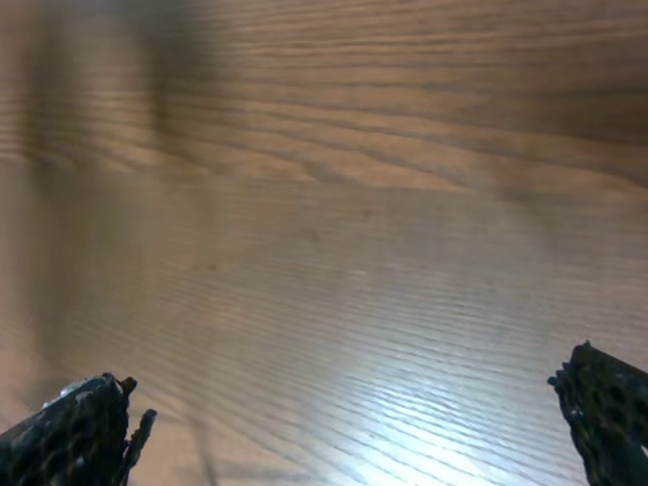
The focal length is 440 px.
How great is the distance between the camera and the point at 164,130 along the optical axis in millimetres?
348

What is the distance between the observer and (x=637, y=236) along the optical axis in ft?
0.66

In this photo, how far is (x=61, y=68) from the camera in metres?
0.42

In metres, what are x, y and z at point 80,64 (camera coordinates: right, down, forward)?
(-0.228, -0.167, 0.407)

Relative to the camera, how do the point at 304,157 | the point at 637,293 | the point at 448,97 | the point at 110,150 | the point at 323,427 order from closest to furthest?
the point at 637,293, the point at 448,97, the point at 323,427, the point at 304,157, the point at 110,150

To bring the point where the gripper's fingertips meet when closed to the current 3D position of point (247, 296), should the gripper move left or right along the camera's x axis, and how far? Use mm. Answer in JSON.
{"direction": "left", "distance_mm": 53}

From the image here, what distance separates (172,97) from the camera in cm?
34.7

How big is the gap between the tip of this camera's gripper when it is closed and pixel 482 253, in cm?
16.2

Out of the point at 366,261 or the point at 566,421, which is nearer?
the point at 566,421

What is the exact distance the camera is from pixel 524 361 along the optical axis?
0.22m

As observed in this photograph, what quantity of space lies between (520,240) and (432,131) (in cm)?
7.8

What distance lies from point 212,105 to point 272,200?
9.3 cm

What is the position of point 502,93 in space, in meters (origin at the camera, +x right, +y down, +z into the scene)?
(0.096, -0.080, 0.232)

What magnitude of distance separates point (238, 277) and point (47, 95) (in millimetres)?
297

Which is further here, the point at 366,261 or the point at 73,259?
the point at 73,259

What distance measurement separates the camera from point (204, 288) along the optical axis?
31.8 centimetres

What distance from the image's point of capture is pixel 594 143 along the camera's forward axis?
210mm

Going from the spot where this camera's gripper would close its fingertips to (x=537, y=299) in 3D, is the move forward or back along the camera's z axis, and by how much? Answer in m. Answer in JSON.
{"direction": "forward", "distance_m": 0.122}

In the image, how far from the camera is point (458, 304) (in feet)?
0.77

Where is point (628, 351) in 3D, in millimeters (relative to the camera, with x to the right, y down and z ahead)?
(140, 50, 198)

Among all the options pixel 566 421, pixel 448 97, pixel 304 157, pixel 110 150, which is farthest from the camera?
pixel 110 150

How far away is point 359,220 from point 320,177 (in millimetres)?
40

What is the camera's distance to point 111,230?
0.37m

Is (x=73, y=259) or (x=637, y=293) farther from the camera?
(x=73, y=259)

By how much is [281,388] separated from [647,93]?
0.26 meters

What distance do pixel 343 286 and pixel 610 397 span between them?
0.636 feet

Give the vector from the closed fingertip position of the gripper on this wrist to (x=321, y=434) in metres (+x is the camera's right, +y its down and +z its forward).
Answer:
(-0.002, 0.082, 0.172)
